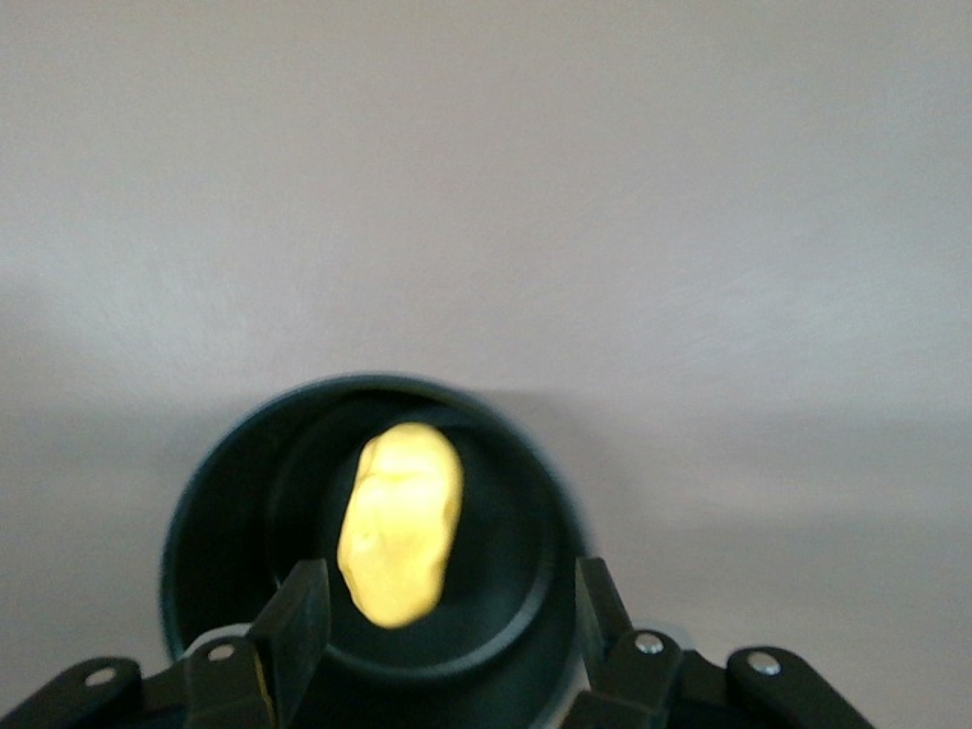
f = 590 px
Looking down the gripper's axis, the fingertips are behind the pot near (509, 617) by 0.129m.
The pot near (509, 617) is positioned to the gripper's right.
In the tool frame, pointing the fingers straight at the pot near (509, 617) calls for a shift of 0.022m to the right and 0.085m down.
